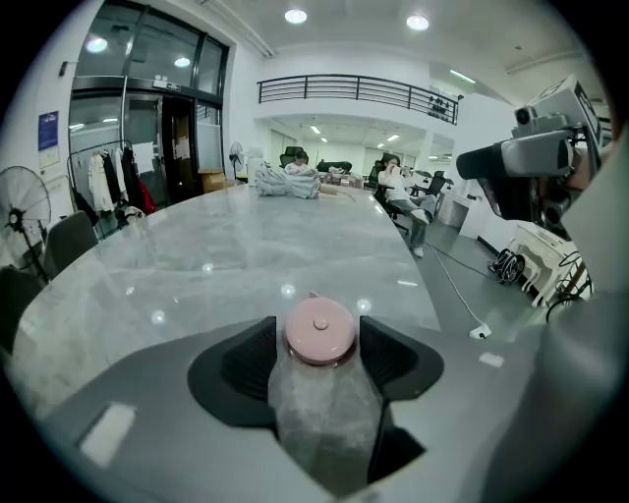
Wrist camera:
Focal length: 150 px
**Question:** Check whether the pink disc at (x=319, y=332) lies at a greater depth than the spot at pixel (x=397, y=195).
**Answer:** no

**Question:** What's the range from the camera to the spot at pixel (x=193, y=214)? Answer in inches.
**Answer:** 12.1 inches

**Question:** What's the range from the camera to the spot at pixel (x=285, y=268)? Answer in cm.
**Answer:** 17.0 centimetres

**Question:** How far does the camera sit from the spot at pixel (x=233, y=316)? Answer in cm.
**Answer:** 11.0 centimetres

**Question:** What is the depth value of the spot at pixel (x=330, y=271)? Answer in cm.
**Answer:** 17.0 centimetres

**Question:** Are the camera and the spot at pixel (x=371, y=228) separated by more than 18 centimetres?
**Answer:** yes

